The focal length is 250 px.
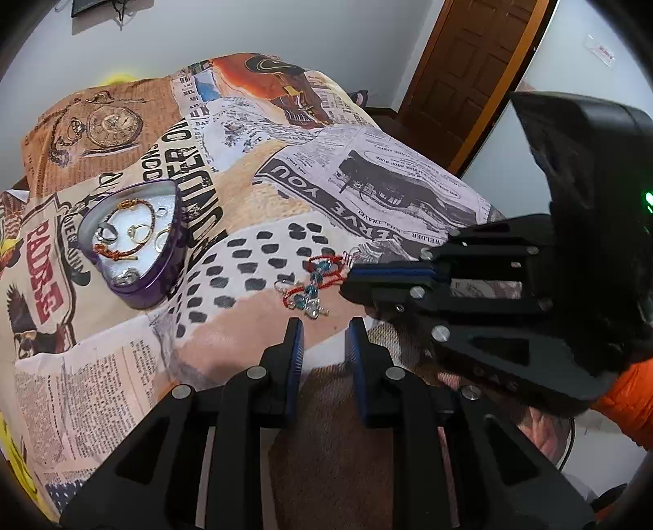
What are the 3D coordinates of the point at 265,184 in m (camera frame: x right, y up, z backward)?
(-0.048, 0.060, -0.181)

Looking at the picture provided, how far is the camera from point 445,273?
0.120m

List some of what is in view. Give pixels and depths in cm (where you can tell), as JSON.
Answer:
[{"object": "purple heart-shaped tin", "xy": [143, 292], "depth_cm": 13.5}, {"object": "bracelet", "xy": [316, 281]}, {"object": "orange sleeve", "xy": [625, 400]}, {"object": "wooden door", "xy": [469, 78], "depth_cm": 118.8}]

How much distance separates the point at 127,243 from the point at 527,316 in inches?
9.49

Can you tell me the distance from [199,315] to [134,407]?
0.283ft

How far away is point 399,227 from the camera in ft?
0.691

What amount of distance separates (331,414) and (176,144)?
0.312 meters

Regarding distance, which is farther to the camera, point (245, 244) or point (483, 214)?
point (483, 214)

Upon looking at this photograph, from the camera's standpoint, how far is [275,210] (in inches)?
6.74

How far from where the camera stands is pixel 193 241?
181mm

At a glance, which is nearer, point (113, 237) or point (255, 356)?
point (255, 356)

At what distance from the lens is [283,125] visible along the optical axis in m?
0.319

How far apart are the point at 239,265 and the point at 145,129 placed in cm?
45.5

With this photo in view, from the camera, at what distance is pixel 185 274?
155 mm

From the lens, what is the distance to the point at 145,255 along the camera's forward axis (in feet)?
0.466

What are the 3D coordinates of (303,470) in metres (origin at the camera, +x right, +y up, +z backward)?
(-0.010, -0.089, -0.080)

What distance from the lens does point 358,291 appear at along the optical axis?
0.450 feet

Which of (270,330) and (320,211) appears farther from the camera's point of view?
(320,211)
